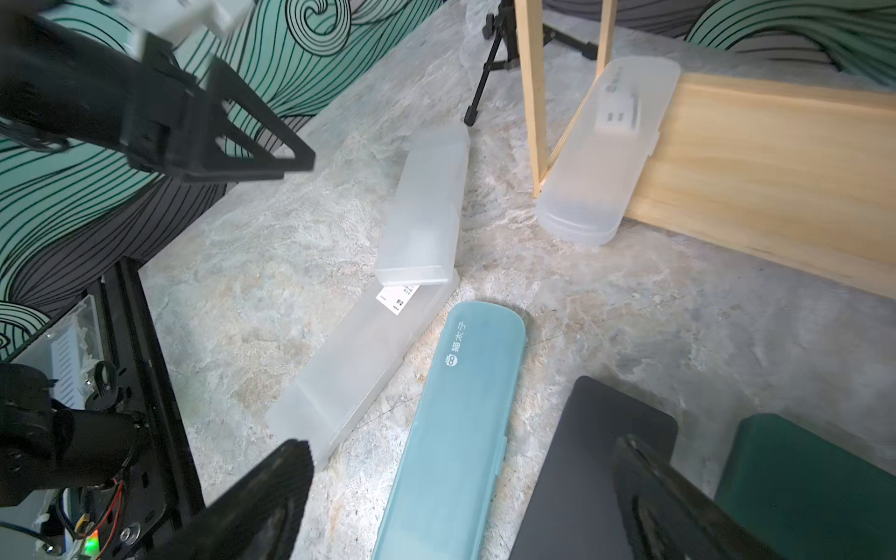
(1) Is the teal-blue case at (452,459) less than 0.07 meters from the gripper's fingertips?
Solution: No
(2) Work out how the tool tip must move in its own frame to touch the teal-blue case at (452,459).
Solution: Left 0.002 meters, down 0.135 meters, forward 0.094 meters
